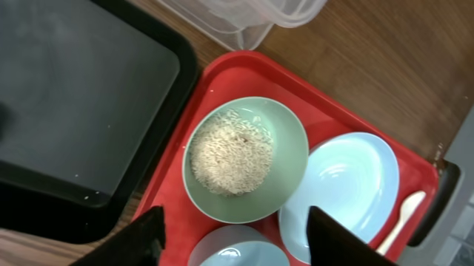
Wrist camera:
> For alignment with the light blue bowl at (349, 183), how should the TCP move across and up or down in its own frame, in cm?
Right 15 cm / down 13 cm.
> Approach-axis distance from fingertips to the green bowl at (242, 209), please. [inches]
~4 in.
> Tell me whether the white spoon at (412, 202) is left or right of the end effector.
Right.
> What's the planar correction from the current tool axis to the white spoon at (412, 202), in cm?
Right 27 cm / down 18 cm.
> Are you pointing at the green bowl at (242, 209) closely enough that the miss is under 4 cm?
No.
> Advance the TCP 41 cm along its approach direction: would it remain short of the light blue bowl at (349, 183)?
No.
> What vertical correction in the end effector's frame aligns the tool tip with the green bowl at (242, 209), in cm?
Down 10 cm.
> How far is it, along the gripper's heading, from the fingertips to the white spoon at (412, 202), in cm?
~21 cm.
